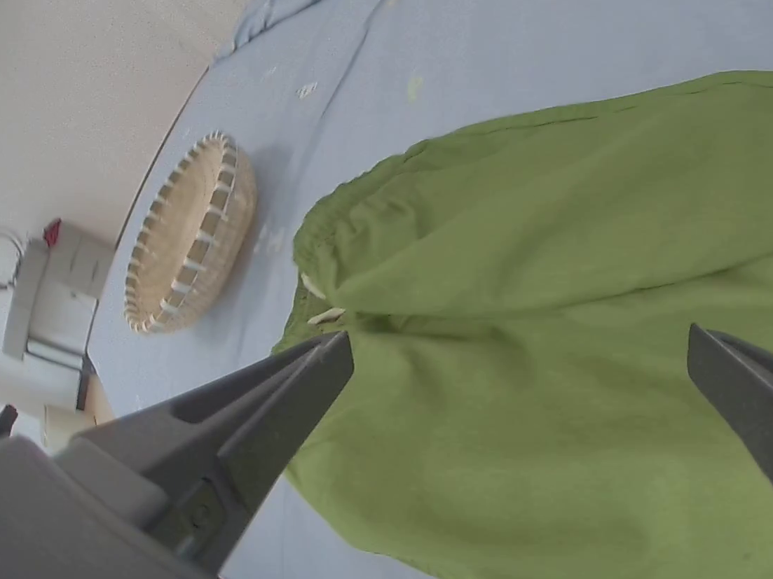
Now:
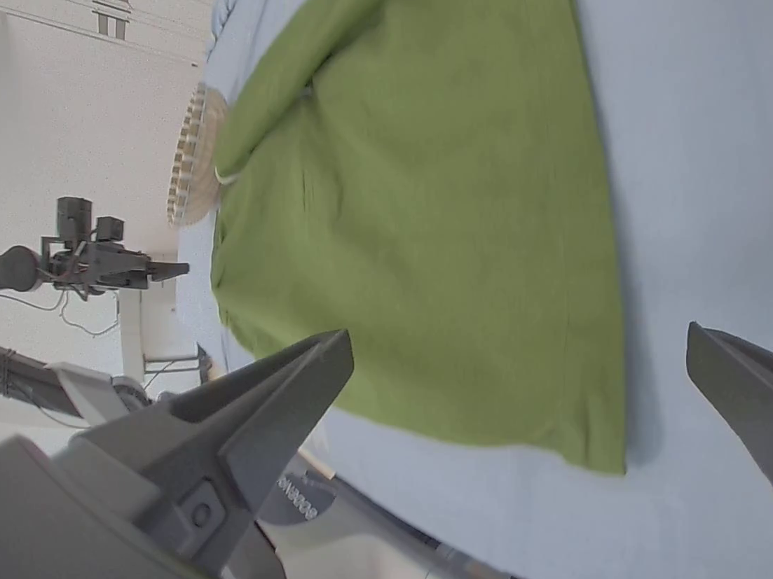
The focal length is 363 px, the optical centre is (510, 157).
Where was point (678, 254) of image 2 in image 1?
out of view
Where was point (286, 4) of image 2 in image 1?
[408, 98]
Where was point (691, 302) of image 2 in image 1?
out of view
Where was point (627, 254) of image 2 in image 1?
out of view
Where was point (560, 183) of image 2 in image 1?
out of view
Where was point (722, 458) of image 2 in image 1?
out of view
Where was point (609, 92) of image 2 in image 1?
out of view
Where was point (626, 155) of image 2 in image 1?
out of view
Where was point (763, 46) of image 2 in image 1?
out of view
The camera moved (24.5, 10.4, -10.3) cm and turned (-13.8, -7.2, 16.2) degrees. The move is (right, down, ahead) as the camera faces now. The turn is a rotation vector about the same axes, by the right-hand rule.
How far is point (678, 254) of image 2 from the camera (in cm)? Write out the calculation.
Match in image 1: out of view, so can't triangulate
Depth by eye ~ 11.4 cm
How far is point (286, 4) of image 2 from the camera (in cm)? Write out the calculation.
Match in image 1: (408, 98)
Lens distortion: too large to triangulate
Depth by eye ~ 46.2 cm
